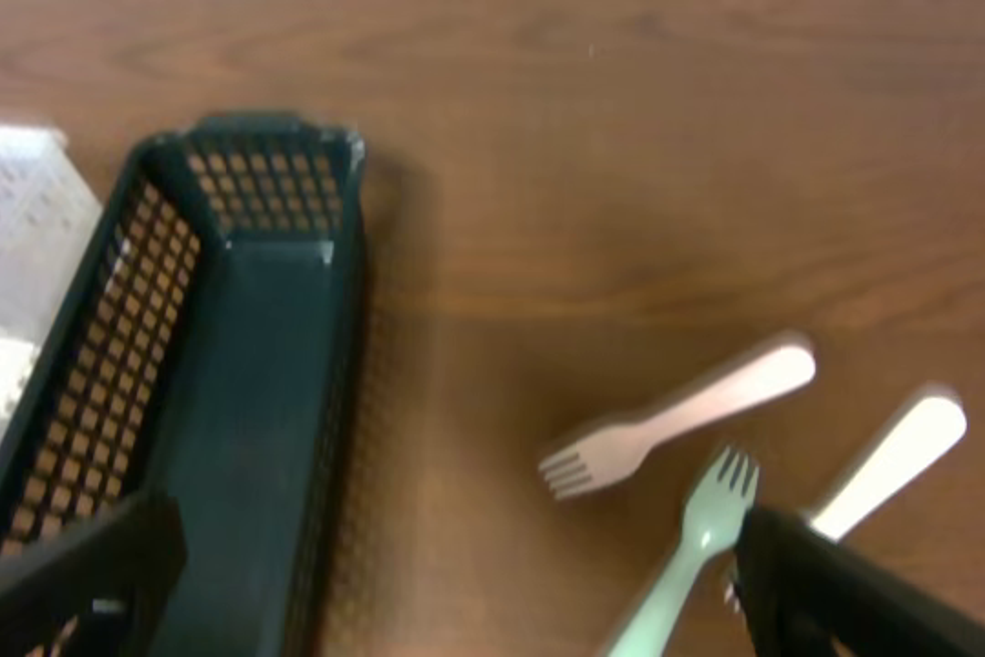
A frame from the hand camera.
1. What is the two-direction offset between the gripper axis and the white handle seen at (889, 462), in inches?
8.4in to the right, 4.3in down
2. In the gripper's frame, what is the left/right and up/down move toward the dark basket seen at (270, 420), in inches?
4.0in to the left, 4.3in down
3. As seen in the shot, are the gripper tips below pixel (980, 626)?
no
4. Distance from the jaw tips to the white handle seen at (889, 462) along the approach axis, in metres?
roughly 0.164m
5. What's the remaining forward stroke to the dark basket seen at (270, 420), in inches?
roughly 7.9in
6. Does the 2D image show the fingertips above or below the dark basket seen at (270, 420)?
below
